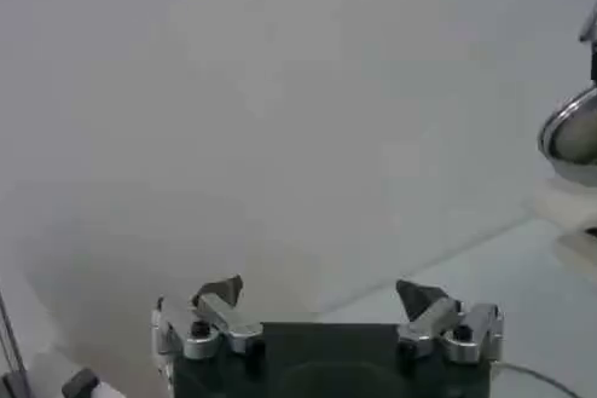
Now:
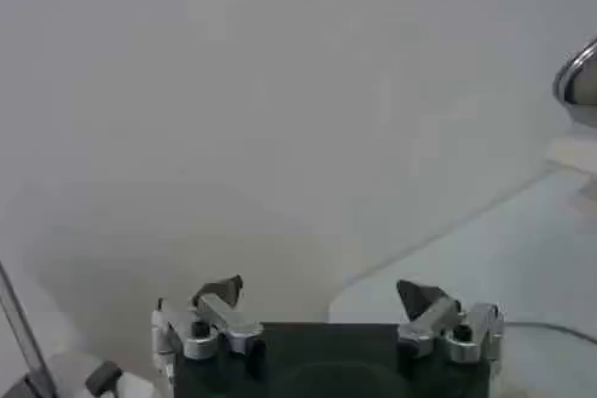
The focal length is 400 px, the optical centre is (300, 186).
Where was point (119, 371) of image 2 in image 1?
[95, 381]
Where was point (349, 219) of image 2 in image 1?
[339, 245]
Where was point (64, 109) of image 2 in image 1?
[68, 116]
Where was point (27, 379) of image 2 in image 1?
[5, 379]
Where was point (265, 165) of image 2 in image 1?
[260, 185]
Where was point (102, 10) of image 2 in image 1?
[114, 24]
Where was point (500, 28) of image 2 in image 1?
[497, 72]
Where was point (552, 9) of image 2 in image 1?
[548, 57]
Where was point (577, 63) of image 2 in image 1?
[563, 115]
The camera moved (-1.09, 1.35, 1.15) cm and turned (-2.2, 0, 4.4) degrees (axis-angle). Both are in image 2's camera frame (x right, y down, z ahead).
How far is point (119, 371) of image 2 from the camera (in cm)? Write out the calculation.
In image 1: (95, 381)
Lens distortion: small
With the camera's turn undone = (95, 381) rotated by (2.2, 0, -4.4) degrees = (113, 377)
Disparity in x = 113 - 119 = -6 px, too small to triangulate
Depth by eye ≈ 49.6 cm
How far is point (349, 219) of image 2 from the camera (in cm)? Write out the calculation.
In image 1: (339, 245)
Lens distortion: small
With the camera's turn undone = (339, 245) rotated by (2.2, 0, -4.4) degrees = (343, 226)
Disparity in y = 226 - 219 = 7 px, too small to triangulate
Depth by eye ≈ 73.8 cm
